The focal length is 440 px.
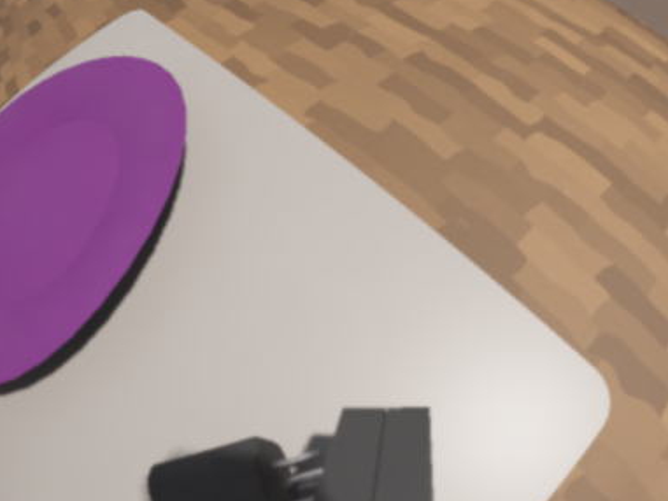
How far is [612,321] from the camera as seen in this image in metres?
0.152

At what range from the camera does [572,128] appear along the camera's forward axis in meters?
0.202

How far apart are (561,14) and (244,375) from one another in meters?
0.304

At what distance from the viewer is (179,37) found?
27.3cm

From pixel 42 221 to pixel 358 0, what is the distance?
236mm

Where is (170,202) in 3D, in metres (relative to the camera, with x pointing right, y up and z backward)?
(-0.078, 0.024, -0.202)

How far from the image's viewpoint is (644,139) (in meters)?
0.196

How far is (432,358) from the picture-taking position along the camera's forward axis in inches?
6.06

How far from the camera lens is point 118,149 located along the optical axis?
220 mm

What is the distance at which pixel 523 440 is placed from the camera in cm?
13.5

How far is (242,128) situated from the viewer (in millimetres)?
219

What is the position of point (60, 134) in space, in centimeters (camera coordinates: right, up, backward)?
(-17.2, 7.5, -23.7)
